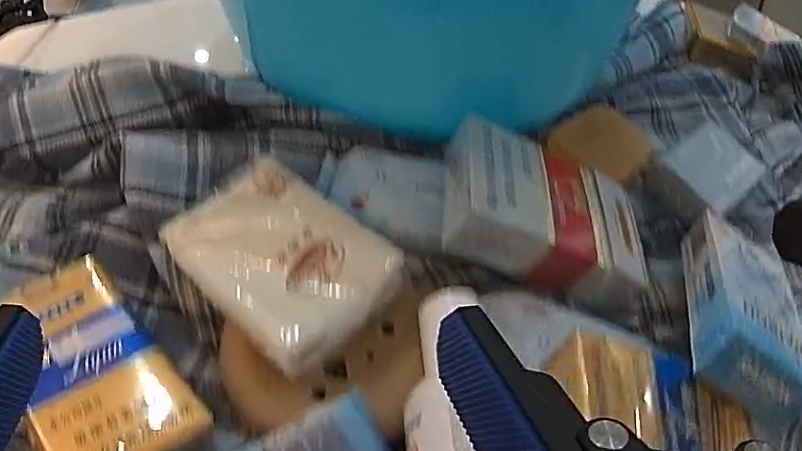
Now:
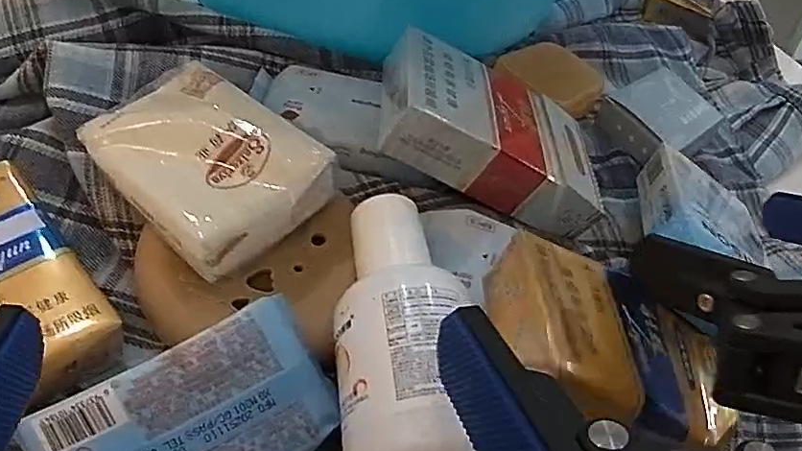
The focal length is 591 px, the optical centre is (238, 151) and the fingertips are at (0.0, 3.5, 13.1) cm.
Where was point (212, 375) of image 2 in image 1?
out of view
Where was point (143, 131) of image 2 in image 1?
[224, 238]
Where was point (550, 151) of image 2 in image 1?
[601, 233]
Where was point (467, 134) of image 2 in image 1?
[525, 232]
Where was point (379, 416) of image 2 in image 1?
out of view
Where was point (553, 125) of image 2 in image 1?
[604, 202]
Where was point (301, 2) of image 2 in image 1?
[362, 82]
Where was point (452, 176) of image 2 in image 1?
[510, 267]
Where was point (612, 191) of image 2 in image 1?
[658, 255]
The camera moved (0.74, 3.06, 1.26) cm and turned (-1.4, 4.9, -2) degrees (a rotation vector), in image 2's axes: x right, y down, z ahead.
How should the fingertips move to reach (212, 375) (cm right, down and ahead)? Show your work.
In image 1: out of view, so can't triangulate
Estimated depth ≈ 13.9 cm
Right of the camera ≈ -0.7 cm
Down from the camera ≈ 5.5 cm
Offset = (right, down, depth) - fingertips = (-0.7, 5.5, 13.9) - (0.0, 3.5, 13.1) = (-0.7, 2.0, 0.8) cm
Would closing now pinch that exact spot? no
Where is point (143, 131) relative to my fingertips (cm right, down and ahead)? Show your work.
In image 1: (224, 238)
Lens distortion: small
Corrected for the turn = (224, 238) rotated by (1.4, -4.9, 2) degrees = (171, 222)
Shift in y = 222 - 131 = 91 px
Pixels from centre = 222 - 151 = 71 px
Depth = (focal length · move down - pixels from centre · move ahead) / shift = (591 · 3.06 - 71 · 1.26) / 91 = (1808.46 - 89.46) / 91 = 1719 / 91 = 18.9 cm
Right of the camera = (x - centre x) · depth / focal length = (143 - 238) · 18.9 / 591 = -3.0 cm
Down from the camera = (y - centre y) · depth / focal length = (131 - 151) · 18.9 / 591 = -0.6 cm
Offset = (right, down, depth) - fingertips = (-3.0, -0.6, 18.9) - (0.0, 3.5, 13.1) = (-3.0, -4.1, 5.8) cm
Would closing now pinch that exact spot? no
